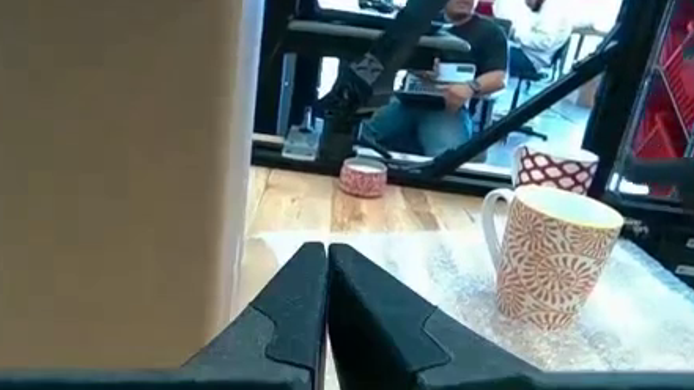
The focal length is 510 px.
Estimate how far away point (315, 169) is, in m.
0.743
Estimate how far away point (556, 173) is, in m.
0.588
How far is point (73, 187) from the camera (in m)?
0.165
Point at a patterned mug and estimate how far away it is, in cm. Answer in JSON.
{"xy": [551, 253], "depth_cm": 40.0}
